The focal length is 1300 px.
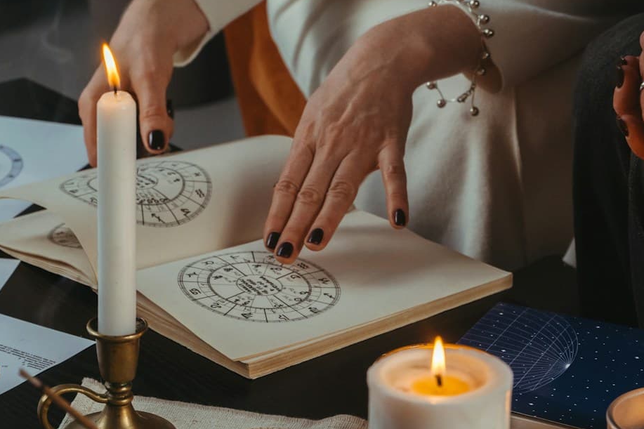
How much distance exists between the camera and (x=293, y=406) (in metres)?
0.88

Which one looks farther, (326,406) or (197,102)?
(197,102)

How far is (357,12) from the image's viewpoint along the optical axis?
5.33ft

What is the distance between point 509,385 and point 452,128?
0.97 meters

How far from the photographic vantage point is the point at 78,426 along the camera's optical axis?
0.79 metres

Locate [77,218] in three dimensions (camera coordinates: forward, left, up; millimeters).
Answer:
(1082, 204, -4)

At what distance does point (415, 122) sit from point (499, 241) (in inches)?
6.8

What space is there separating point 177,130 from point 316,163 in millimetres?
1816

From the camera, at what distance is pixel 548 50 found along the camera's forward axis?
137cm

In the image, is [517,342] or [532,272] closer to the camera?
[517,342]

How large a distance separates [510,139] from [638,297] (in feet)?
1.03

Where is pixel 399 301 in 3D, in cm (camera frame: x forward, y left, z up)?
(101, -6, -7)

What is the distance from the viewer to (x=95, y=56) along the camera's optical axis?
3.19 meters

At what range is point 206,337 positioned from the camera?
3.07ft

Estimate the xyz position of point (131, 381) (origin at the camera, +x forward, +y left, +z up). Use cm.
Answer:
(76, 11, -10)

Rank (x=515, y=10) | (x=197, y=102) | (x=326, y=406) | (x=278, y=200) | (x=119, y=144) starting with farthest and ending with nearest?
(x=197, y=102) > (x=515, y=10) > (x=278, y=200) > (x=326, y=406) > (x=119, y=144)

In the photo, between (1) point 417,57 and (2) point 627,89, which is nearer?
(2) point 627,89

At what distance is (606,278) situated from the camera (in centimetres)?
134

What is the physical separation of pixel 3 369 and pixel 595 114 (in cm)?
62

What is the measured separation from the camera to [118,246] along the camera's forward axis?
0.69m

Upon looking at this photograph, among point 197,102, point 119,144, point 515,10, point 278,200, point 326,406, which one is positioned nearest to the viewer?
point 119,144

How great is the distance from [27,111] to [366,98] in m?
0.52

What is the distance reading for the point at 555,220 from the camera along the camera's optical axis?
60.7 inches
